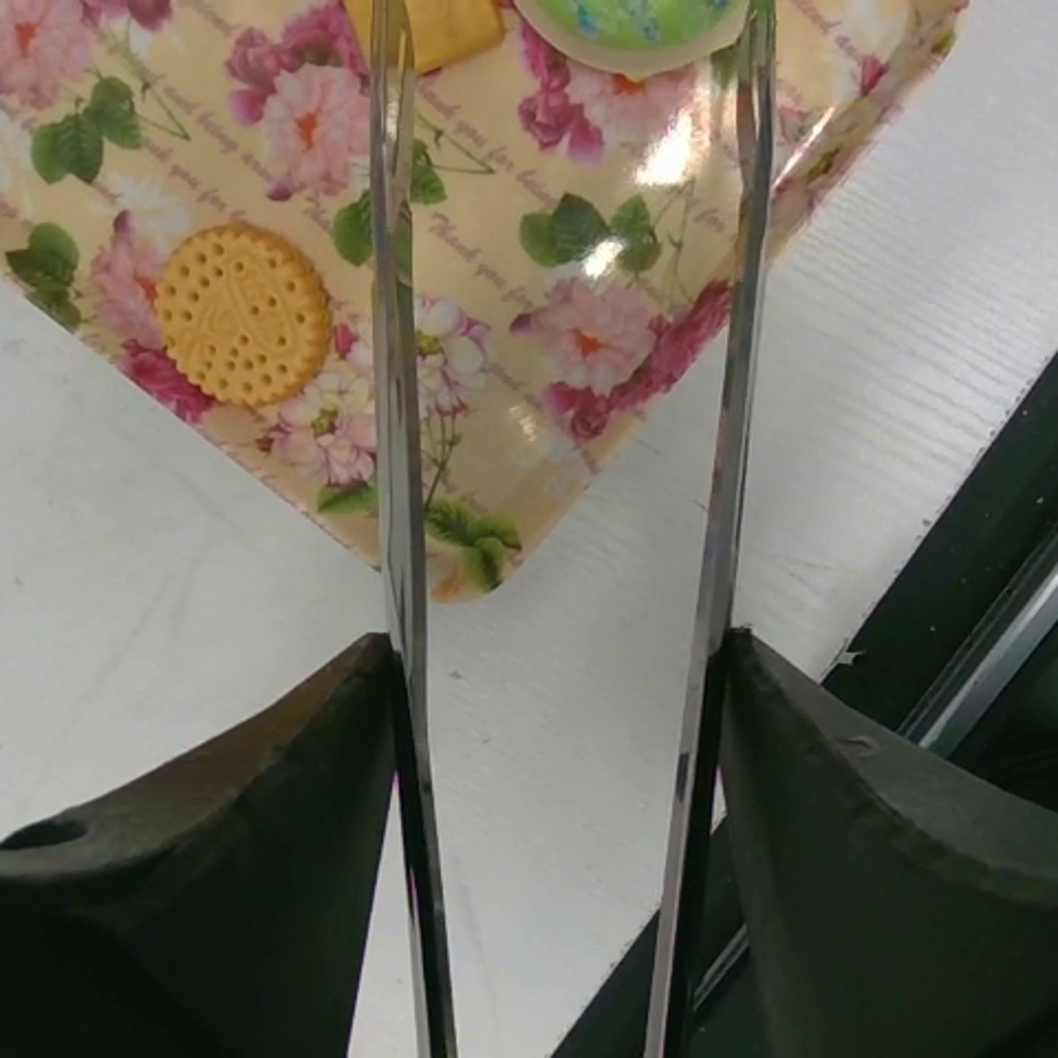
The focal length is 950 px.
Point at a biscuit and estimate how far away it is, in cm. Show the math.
Position in the image: (243, 309)
Endpoints: (219, 227), (271, 405)
Size in the image = √((271 - 219)² + (405 - 227)²) = 185 px
Actual size ≈ 4.8 cm
Distance from the camera = focal length × actual size / size in the image = 950 × 4.8 / 185 = 24.6 cm
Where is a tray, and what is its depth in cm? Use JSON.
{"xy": [87, 126], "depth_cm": 25.7}
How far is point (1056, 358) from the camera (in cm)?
25.1
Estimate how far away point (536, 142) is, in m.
0.245
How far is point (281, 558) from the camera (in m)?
0.293
